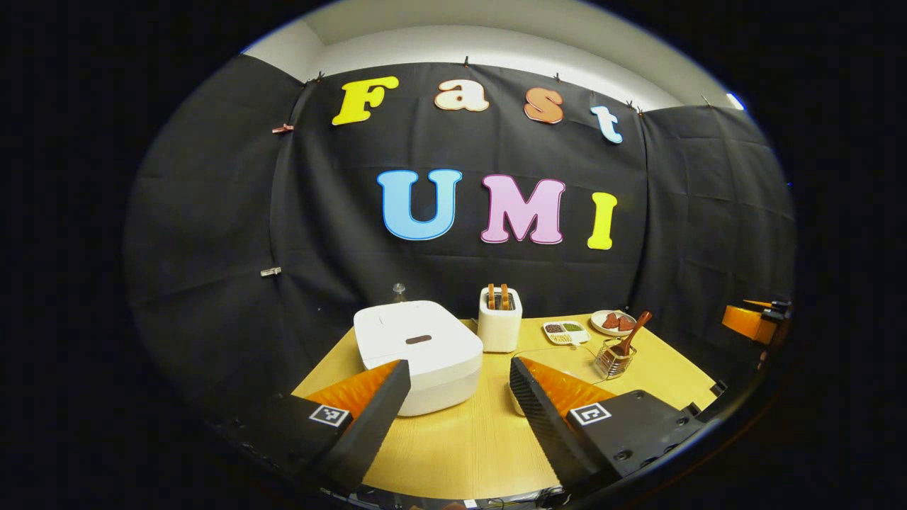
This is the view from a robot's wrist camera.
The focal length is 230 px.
[request] Someone says the white rice cooker is farther from the camera than the white toaster. Are they right?
[reply] no
[request] Suppose the white toaster and the white rice cooker traded spots. Would the white toaster then be nearer the camera than the white rice cooker?
[reply] yes
